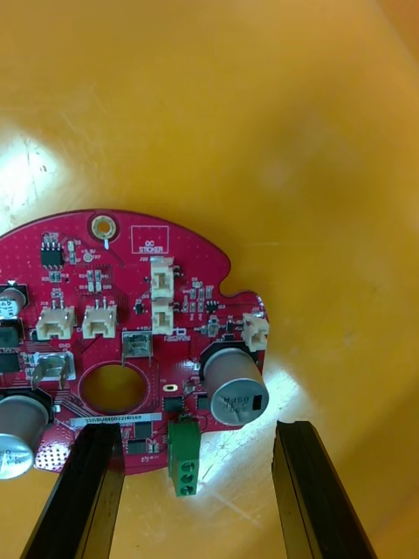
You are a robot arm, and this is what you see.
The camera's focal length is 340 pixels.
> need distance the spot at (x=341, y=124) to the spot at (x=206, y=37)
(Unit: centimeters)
~4.7 cm
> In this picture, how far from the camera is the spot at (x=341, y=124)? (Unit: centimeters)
~10.4 cm
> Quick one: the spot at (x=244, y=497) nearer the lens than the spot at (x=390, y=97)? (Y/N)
N
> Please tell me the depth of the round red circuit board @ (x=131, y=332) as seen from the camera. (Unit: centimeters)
~9.6 cm
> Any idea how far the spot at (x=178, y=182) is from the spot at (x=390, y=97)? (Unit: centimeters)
~7.0 cm
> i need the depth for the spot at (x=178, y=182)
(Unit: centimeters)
~10.0 cm
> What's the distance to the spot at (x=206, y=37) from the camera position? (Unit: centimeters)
~9.3 cm
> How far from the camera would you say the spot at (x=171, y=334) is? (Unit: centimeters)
~9.1 cm
